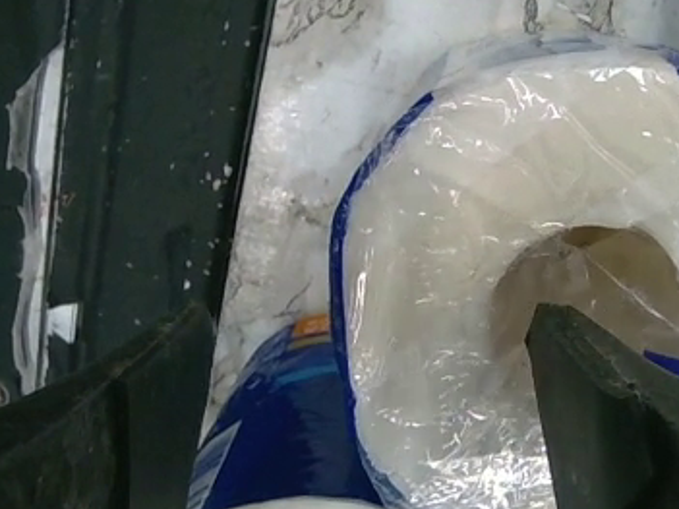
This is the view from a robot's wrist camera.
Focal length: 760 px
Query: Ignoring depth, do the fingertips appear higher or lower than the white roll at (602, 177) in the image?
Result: lower
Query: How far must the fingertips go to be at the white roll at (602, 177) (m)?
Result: 0.051 m
